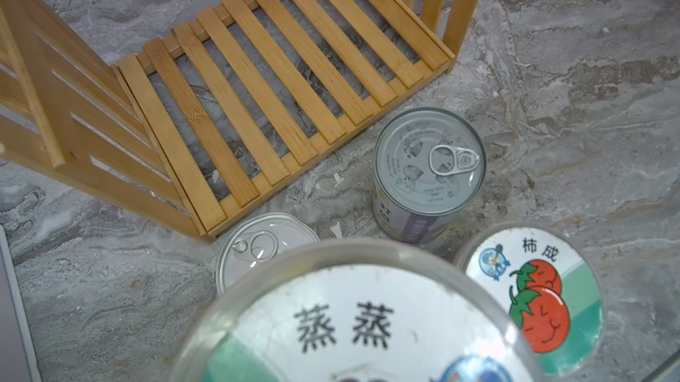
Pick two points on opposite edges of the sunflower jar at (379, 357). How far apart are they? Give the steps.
Real size: about 7.6 cm
Opposite edges: (177, 357), (534, 357)
Apparent size = 534 - 177 = 357 px
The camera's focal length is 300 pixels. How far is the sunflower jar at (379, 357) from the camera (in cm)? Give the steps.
Depth = focal length * real size / apparent size = 300 * 7.6 / 357 = 6.4 cm
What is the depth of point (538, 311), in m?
0.164
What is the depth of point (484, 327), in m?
0.064
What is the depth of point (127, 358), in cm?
25.0
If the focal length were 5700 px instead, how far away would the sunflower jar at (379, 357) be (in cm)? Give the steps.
Depth = focal length * real size / apparent size = 5700 * 7.6 / 357 = 121.3 cm
